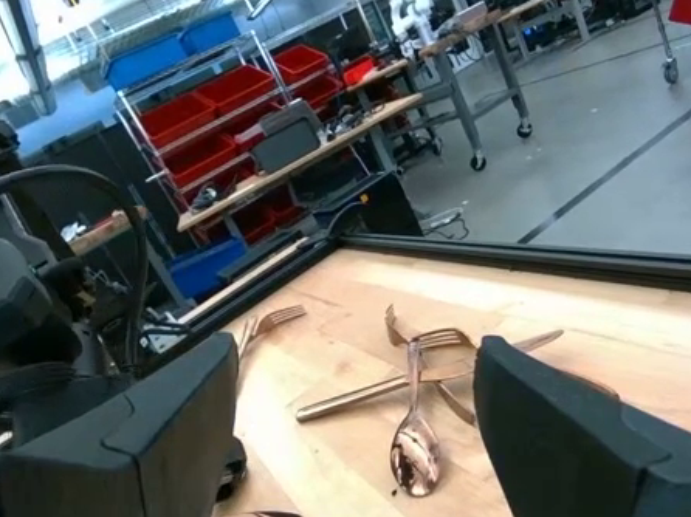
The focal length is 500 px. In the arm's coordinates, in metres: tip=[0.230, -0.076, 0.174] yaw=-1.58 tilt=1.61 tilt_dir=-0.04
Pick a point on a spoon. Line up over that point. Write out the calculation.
Spoon: at (415, 395)
Spot straight below the gripper: below the image
Offset right in the image ≈ -0.017 m
Offset up in the image ≈ 0.238 m
Image right, in the arm's axes = (cos(yaw), sin(yaw)) = (cos(-1.58), sin(-1.58)) = (-0.009, -1.000)
Image up, in the arm's axes = (-sin(yaw), cos(yaw)) = (1.000, -0.009)
Move = offset right × image right + offset up × image up = -0.017 × (-0.009, -1.000) + 0.238 × (1.000, -0.009) = (0.238, 0.015) m
Goal = tip + move = (0.230, -0.076) + (0.238, 0.015) = (0.468, -0.061) m
Distance to move = √(0.238² + 0.015²) = 0.238 m
Already lined up (within 0.02 m)? 0.238 ≥ 0.02, so no
